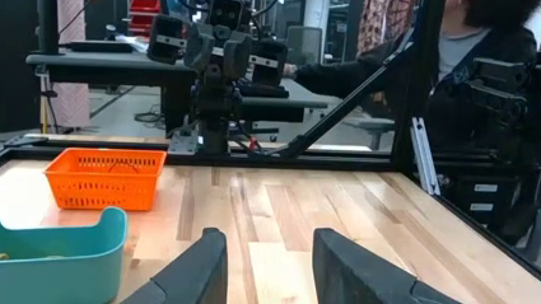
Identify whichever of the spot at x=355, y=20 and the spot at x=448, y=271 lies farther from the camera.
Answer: spot at x=355, y=20
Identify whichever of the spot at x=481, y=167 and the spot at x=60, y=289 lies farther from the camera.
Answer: spot at x=481, y=167
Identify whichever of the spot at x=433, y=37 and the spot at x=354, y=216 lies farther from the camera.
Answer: spot at x=433, y=37
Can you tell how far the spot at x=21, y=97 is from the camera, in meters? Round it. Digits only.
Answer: 3.43
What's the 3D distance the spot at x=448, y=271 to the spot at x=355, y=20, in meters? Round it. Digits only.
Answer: 5.01
